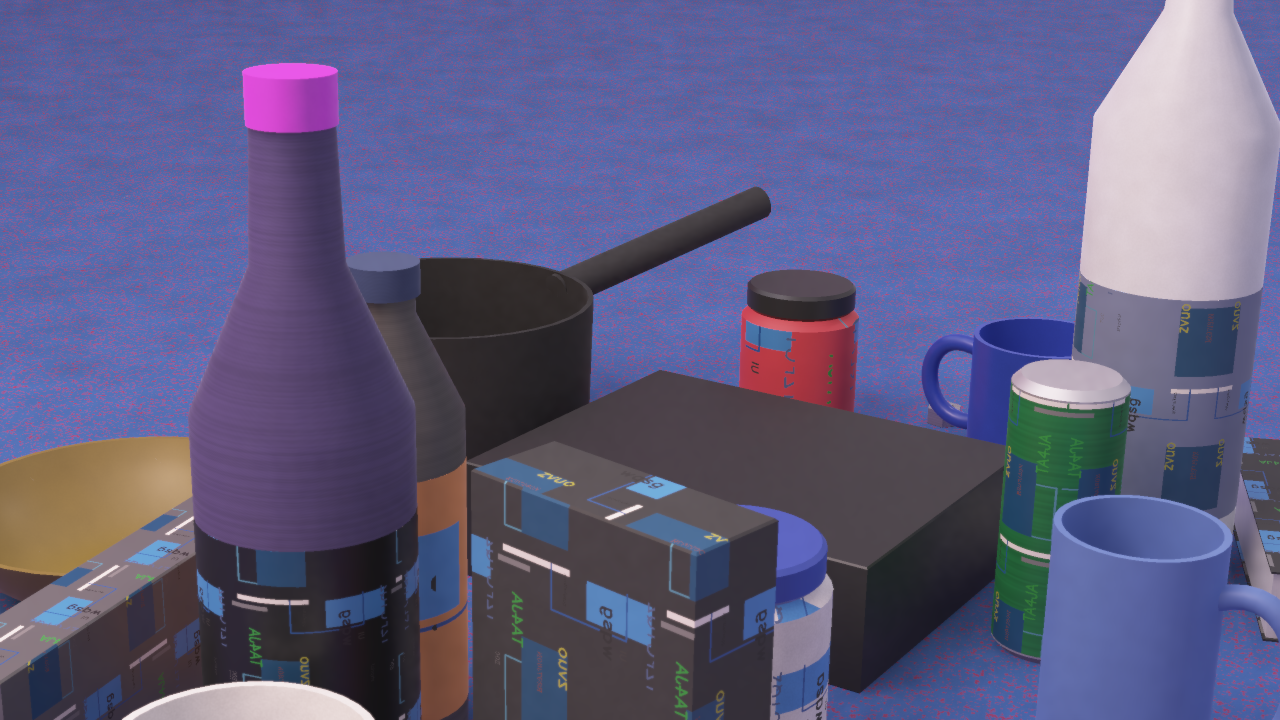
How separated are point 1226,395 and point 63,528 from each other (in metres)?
0.587

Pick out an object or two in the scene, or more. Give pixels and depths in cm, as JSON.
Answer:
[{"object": "jar", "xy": [801, 337], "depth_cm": 113.0}, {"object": "bottle", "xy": [304, 437], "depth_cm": 62.3}]

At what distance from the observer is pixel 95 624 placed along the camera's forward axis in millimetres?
719

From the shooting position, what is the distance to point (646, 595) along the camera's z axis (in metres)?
0.589

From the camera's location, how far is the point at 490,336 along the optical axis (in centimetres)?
104.6

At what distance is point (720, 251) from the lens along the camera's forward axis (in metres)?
1.601

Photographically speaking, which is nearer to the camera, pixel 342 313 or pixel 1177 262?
pixel 342 313

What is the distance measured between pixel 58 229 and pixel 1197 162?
1044 mm

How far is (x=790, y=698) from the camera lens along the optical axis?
75.8cm

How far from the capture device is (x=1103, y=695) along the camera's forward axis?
2.474ft

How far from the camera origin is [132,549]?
0.779 meters

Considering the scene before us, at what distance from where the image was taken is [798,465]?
3.163 feet

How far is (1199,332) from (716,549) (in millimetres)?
430

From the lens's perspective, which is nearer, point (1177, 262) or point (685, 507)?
point (685, 507)

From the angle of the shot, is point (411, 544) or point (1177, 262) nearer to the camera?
point (411, 544)

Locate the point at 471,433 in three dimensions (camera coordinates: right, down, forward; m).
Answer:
(-0.092, 0.040, 1.061)

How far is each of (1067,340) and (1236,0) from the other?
228.2 centimetres

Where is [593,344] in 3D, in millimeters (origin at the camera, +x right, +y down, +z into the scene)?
(-32, -11, 1352)
